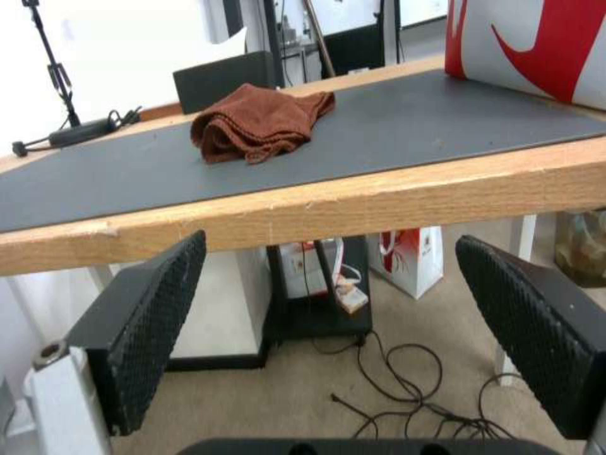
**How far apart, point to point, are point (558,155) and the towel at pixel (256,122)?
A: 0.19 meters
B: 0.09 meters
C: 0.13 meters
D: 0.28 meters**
D

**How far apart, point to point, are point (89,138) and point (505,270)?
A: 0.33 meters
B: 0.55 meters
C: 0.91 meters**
C

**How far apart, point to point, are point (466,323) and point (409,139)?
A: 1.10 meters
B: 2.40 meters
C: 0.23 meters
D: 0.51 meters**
A

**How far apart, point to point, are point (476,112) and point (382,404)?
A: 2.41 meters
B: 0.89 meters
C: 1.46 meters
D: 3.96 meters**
B

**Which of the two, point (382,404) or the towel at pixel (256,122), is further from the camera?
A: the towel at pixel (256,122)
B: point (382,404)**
B

